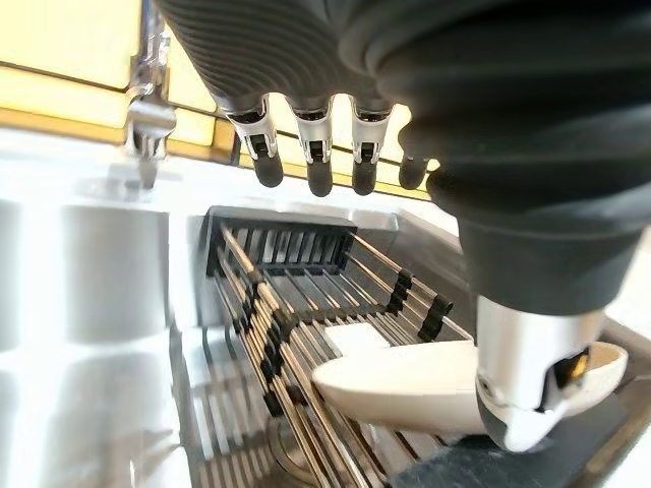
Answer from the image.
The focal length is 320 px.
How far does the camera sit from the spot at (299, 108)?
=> It's 135 millimeters away.
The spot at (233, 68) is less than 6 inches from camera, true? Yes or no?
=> Yes.
